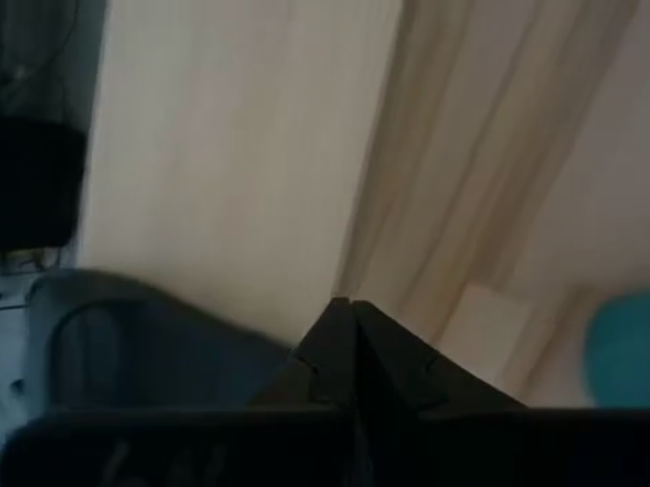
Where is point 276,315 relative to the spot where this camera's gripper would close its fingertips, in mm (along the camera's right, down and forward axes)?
(-28, 11, 81)

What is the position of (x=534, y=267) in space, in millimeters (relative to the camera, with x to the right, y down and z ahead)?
(124, 14, 264)

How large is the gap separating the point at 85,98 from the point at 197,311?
2.234m

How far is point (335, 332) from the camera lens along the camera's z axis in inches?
3.34

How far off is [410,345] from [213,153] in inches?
6.29

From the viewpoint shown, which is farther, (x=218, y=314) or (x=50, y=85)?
(x=50, y=85)

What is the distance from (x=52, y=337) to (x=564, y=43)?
0.312m

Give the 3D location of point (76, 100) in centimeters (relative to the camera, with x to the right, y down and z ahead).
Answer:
(-120.7, -69.3, 208.2)

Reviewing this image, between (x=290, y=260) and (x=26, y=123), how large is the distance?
2.205 m

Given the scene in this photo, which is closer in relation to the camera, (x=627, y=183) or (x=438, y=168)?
(x=627, y=183)

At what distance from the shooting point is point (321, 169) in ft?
0.573

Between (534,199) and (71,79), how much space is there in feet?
7.965

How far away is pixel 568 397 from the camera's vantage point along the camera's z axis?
255mm

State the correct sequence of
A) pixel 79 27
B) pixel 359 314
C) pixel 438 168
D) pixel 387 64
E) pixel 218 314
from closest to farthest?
pixel 359 314, pixel 387 64, pixel 218 314, pixel 438 168, pixel 79 27

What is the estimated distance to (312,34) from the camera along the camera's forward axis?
0.175 meters

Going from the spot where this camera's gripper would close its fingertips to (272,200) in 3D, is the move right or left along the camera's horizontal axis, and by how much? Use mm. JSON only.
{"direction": "left", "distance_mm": 29}

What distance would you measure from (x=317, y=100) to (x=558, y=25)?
17.1cm

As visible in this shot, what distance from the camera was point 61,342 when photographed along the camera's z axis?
203mm

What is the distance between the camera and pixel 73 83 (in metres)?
2.092

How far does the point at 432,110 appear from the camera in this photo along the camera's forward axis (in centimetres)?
29.6

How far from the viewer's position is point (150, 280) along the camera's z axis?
0.791 feet

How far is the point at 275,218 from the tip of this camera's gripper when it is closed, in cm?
9.0

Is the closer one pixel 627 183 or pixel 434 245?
pixel 627 183

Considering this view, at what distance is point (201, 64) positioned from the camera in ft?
0.691

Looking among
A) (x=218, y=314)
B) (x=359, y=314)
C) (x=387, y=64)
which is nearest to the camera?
(x=359, y=314)

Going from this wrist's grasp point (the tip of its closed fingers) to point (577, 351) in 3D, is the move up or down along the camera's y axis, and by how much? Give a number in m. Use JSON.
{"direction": "down", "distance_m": 0.041}

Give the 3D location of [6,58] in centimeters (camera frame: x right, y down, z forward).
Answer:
(-168.4, -97.6, 224.7)
